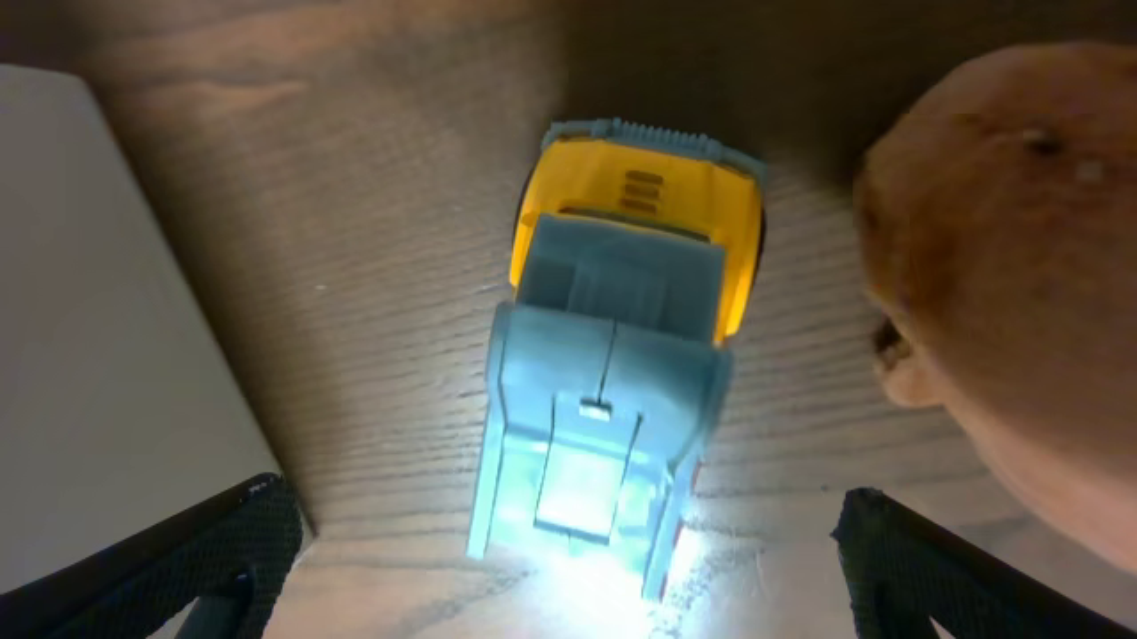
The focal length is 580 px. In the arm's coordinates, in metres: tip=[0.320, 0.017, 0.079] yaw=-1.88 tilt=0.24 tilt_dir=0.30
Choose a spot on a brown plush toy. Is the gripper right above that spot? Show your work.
Brown plush toy: at (997, 185)
Spot straight below the gripper: (581, 453)
Gap right in the image ≈ 0.075 m
Gap up in the image ≈ 0.054 m
Image right, in the arm's axes = (cos(yaw), sin(yaw)) = (cos(-1.88), sin(-1.88)) = (-0.304, -0.953)
Image up, in the arm's axes = (-sin(yaw), cos(yaw)) = (0.953, -0.304)
Move = gap right × image right + gap up × image up = 0.075 × (-0.304, -0.953) + 0.054 × (0.953, -0.304) = (0.029, -0.088) m
New position = tip + move = (0.320, 0.017) + (0.029, -0.088) = (0.349, -0.071) m
Length of the move = √(0.029² + (-0.088)²) = 0.093 m
Lined up (within 0.02 m)? 0.093 ≥ 0.02, so no
